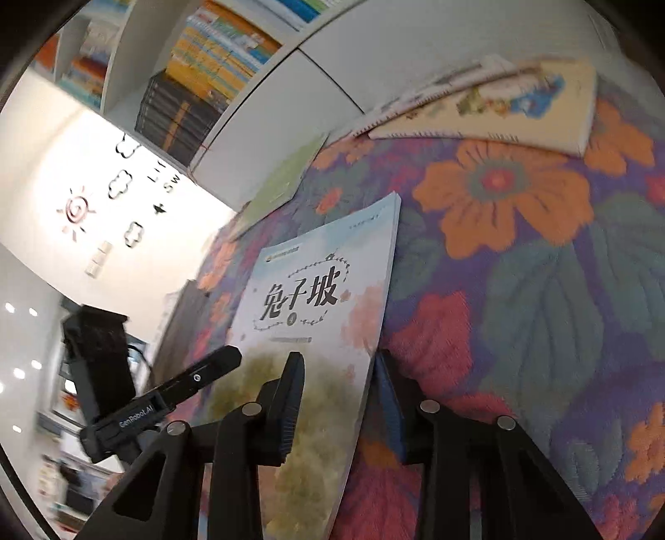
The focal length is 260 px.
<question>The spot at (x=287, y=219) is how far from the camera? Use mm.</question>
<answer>I'd estimate 292 mm.</answer>
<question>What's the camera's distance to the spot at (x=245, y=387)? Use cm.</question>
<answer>18.8 cm, roughly.</answer>
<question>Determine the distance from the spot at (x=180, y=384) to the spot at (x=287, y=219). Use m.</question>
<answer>Roughly 0.214 m.</answer>
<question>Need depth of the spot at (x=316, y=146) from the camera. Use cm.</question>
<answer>I'd say 39.5 cm.</answer>
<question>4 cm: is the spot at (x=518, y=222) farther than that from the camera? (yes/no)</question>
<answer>yes</answer>
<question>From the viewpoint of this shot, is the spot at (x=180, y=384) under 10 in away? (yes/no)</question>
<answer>yes</answer>
